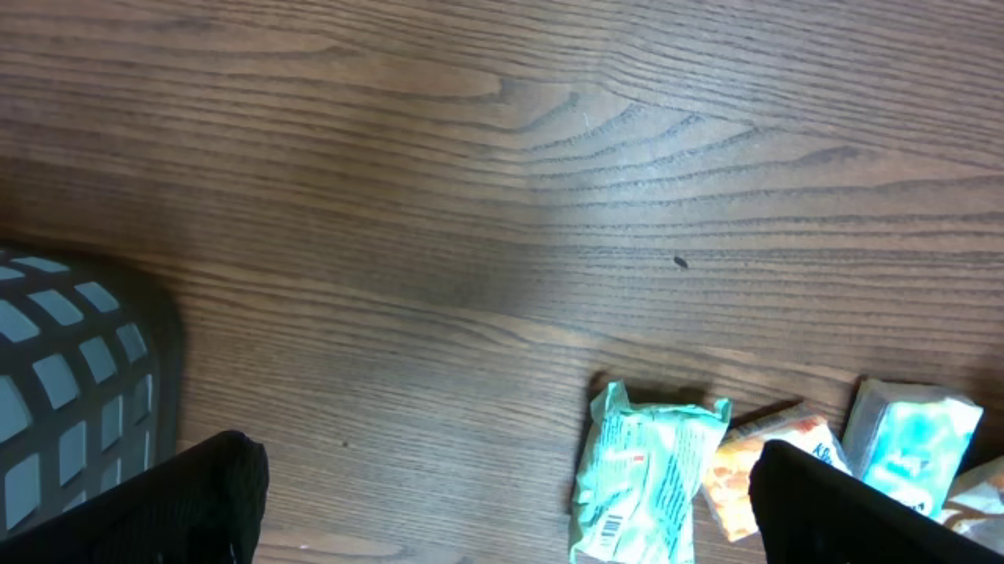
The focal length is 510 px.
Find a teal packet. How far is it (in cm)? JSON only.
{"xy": [653, 441], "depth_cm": 26.9}
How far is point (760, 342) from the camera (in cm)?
28.4
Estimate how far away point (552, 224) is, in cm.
27.0
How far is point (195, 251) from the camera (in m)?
0.276
